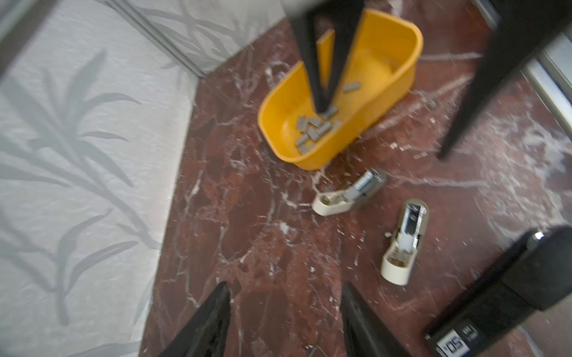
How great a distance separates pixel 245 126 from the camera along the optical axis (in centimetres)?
49.7

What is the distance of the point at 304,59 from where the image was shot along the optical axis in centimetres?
13.8

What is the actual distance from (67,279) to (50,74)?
1.368 ft

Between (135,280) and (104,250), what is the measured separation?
96mm

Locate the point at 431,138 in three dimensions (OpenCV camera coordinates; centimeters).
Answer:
(19.4, -4.9, 26.6)

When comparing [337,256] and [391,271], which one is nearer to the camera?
[391,271]

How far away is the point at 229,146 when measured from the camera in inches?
19.86

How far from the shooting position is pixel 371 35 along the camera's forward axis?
1.099 feet

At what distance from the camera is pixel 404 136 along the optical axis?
28.5cm

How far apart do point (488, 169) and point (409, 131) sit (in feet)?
0.310

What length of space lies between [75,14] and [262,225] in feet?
2.274

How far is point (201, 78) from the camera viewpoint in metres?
0.743

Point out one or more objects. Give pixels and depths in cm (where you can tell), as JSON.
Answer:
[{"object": "black stapler", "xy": [510, 294], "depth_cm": 15.4}, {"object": "staples", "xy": [312, 129], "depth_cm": 36.7}, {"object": "yellow tray", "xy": [386, 77]}]

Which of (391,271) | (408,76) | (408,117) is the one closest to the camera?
(391,271)

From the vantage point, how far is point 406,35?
27.1cm

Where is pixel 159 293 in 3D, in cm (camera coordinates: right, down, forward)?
(-28.7, 24.7, 45.8)

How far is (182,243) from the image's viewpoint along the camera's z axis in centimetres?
47.3

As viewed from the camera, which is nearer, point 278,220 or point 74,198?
point 278,220
